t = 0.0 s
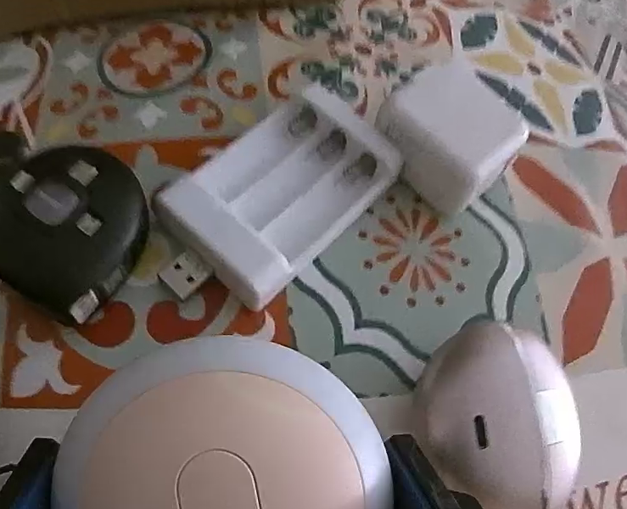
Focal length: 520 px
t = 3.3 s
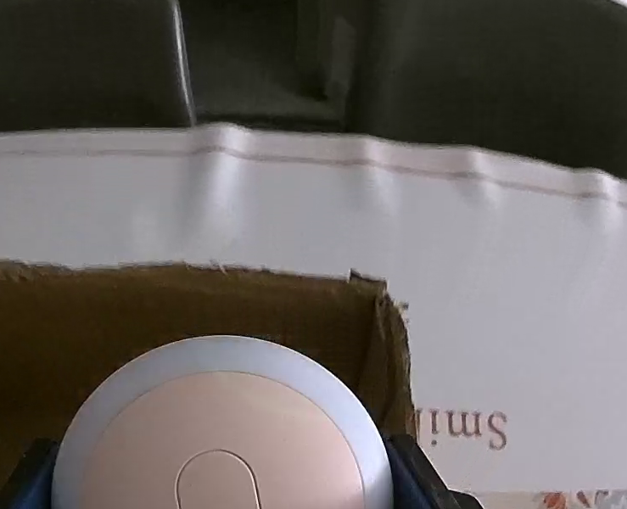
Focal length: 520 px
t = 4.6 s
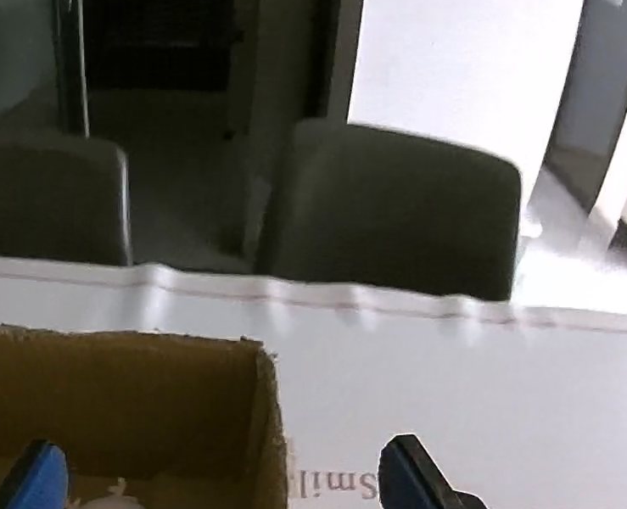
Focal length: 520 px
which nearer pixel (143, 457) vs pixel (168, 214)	Pixel (143, 457)
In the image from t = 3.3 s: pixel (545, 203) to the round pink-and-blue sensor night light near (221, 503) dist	0.42 metres
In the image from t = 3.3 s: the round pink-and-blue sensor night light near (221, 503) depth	0.08 metres
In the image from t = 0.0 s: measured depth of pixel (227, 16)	0.23 metres
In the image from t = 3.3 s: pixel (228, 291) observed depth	0.18 metres
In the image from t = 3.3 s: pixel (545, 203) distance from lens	0.43 metres
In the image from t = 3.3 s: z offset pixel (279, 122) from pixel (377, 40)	1.01 metres
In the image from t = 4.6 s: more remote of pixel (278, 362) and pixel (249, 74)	Pixel (249, 74)
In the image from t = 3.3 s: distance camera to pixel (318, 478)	0.09 metres
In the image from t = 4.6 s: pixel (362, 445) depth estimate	0.42 metres
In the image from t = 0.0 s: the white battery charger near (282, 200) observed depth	0.17 metres
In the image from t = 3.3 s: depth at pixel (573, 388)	0.32 metres
